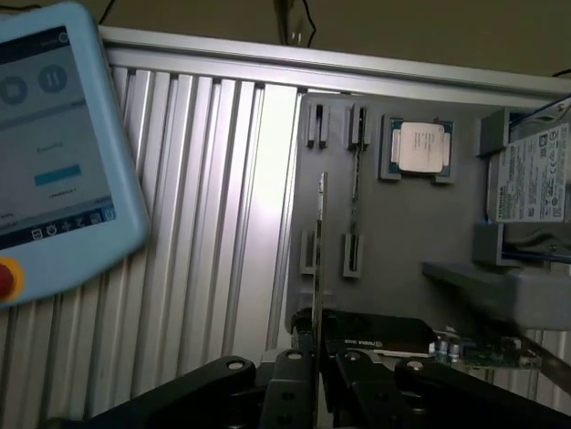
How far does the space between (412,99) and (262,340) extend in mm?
253

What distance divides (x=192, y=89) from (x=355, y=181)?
0.169m

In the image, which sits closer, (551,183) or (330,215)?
(551,183)

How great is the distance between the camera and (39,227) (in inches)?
11.44

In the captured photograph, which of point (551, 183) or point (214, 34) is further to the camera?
point (214, 34)

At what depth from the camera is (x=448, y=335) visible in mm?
260

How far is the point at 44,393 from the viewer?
0.316 meters

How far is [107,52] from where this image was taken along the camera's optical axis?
32.8cm

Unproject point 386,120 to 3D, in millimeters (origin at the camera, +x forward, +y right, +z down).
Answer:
(310, 87, -81)

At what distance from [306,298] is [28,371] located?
0.259m

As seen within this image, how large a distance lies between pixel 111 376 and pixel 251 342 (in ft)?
0.423

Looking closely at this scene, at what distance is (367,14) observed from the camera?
119.9cm

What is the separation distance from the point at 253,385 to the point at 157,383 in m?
0.260

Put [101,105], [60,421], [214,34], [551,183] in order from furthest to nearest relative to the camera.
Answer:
1. [214,34]
2. [60,421]
3. [101,105]
4. [551,183]

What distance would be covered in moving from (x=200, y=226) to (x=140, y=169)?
0.075m

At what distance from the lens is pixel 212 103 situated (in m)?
0.330

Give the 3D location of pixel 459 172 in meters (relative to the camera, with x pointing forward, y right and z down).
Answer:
(0.317, 0.154, -0.037)

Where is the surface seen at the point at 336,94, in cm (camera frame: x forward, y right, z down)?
(32.1, 4.5, -10.7)

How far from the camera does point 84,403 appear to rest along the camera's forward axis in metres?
0.314

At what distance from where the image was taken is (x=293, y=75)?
328 mm

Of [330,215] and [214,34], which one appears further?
[214,34]

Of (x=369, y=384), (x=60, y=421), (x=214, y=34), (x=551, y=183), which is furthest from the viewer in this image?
(x=214, y=34)

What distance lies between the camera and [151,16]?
3.947 ft
